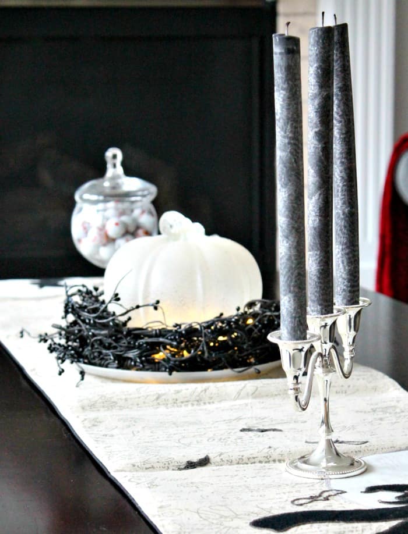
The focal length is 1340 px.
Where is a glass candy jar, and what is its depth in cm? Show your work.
Location: (112, 212)
Edges: (88, 260), (121, 152)
Span in the image = √((121 − 88)² + (260 − 152)²) = 113 px
True span ≈ 19.2 cm
Distance from the camera = focal length × true span ÷ span in the image = 1340 × 19.2 ÷ 113 = 227.7 cm
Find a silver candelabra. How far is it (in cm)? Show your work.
Location: (323, 374)
Edges: (320, 477), (323, 316)
Span in the image = √((323 − 320)² + (477 − 316)²) = 161 px
True span ≈ 15.4 cm
Distance from the camera = focal length × true span ÷ span in the image = 1340 × 15.4 ÷ 161 = 128.2 cm
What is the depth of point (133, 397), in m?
1.538
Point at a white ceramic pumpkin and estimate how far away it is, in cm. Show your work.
Location: (182, 274)
Edges: (105, 273), (259, 274)
Span in the image = √((259 − 105)² + (274 − 273)²) = 154 px
True span ≈ 19.6 cm
Distance from the camera = focal length × true span ÷ span in the image = 1340 × 19.6 ÷ 154 = 170.5 cm
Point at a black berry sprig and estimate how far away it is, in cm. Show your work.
Location: (162, 341)
Edges: (21, 332), (274, 346)
Span in the image = √((274 − 21)² + (346 − 332)²) = 253 px
True span ≈ 30.9 cm
Distance from the camera = focal length × true span ÷ span in the image = 1340 × 30.9 ÷ 253 = 163.7 cm
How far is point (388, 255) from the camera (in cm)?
305.8
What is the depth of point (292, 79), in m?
1.170
